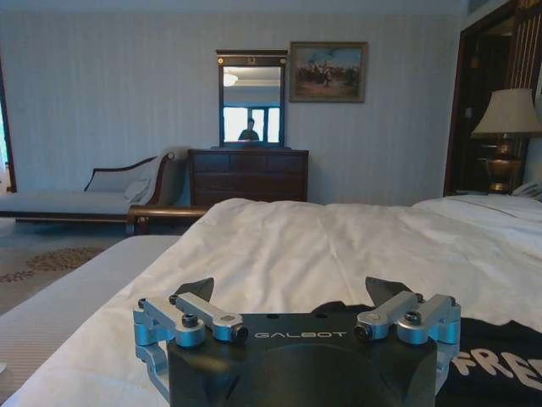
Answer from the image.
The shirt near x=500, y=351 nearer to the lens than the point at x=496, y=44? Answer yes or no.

yes

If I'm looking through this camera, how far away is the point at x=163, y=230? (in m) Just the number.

3.388

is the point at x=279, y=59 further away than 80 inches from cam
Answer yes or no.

yes

